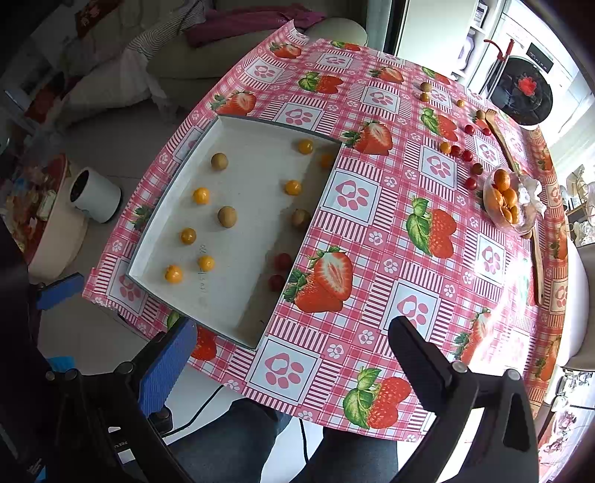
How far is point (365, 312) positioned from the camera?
0.26 m

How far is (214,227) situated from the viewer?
0.967 feet

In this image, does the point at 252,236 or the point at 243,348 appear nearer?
the point at 243,348

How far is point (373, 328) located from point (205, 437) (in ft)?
1.07

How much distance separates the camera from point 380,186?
11.78 inches

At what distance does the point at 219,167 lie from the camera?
11.99 inches

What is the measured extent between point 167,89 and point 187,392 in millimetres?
1437

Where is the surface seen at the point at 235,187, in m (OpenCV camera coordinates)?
(-0.079, -0.094, 0.308)

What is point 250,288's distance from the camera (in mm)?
273

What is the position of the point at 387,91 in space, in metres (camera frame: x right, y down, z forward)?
(0.195, -0.330, 0.349)

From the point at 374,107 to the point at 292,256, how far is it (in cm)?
31.5

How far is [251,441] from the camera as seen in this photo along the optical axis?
30.3 cm

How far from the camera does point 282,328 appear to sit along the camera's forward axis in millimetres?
263

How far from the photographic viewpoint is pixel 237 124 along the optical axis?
0.32 metres

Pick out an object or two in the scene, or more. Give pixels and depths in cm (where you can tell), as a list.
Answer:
- wooden strip (536, 256)
- white shallow tray (156, 237): 29.5 cm

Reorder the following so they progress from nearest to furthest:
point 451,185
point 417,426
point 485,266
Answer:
1. point 417,426
2. point 485,266
3. point 451,185

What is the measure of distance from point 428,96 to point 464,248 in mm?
324
